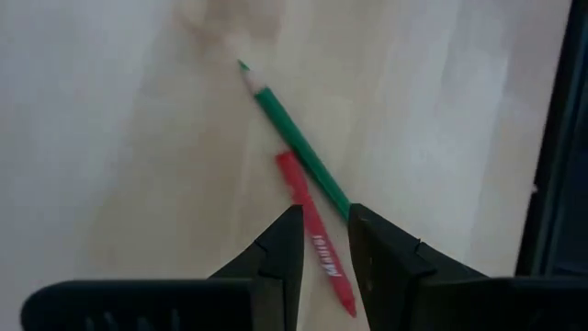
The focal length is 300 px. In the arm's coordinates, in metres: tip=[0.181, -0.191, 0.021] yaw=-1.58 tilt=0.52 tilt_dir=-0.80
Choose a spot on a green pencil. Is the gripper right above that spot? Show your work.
Green pencil: at (294, 138)
Spot straight below the gripper: (291, 209)
Error right in the image: about 0.000 m
Error up in the image: about 0.033 m
Image right, in the arm's axes = (cos(yaw), sin(yaw)) = (cos(-1.58), sin(-1.58)) = (-0.009, -1.000)
Image up, in the arm's axes = (-sin(yaw), cos(yaw)) = (1.000, -0.009)
Move = error right * image right + error up * image up = 0.000 * (-0.009, -1.000) + 0.033 * (1.000, -0.009) = (0.033, 0.000) m
Target = tip + move = (0.181, -0.191) + (0.033, 0.000) = (0.214, -0.191) m
Length of the move = sqrt(0.033^2 + 0.000^2) = 0.033 m
Lined up (within 0.02 m)? 0.033 >= 0.02, so no
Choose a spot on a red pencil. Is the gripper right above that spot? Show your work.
Red pencil: at (316, 240)
Spot straight below the gripper: (291, 209)
Error right in the image: about 0.012 m
Error up in the image: about -0.015 m
Image right, in the arm's axes = (cos(yaw), sin(yaw)) = (cos(-1.58), sin(-1.58)) = (-0.009, -1.000)
Image up, in the arm's axes = (-sin(yaw), cos(yaw)) = (1.000, -0.009)
Move = error right * image right + error up * image up = 0.012 * (-0.009, -1.000) + (-0.015) * (1.000, -0.009) = (-0.015, -0.012) m
Target = tip + move = (0.181, -0.191) + (-0.015, -0.012) = (0.166, -0.203) m
Length of the move = sqrt((-0.015)^2 + (-0.012)^2) = 0.019 m
Lined up (within 0.02 m)? 0.019 < 0.02, so yes
